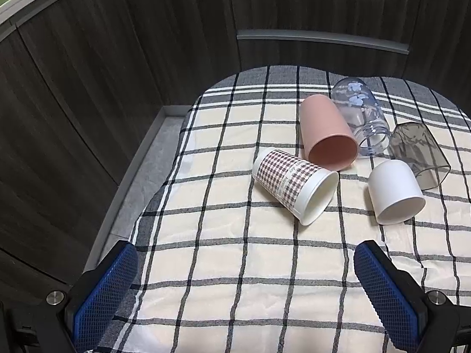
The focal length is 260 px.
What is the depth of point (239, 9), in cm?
73.3
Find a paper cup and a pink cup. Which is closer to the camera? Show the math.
Paper cup: at (299, 183), depth ≈ 29.0 cm
Pink cup: at (337, 149), depth ≈ 36.9 cm
Comparison: 29.0 < 36.9
Closer to the camera: paper cup
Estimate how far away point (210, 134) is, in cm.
44.1
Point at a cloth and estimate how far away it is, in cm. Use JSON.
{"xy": [245, 324], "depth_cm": 25.5}
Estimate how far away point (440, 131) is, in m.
0.39
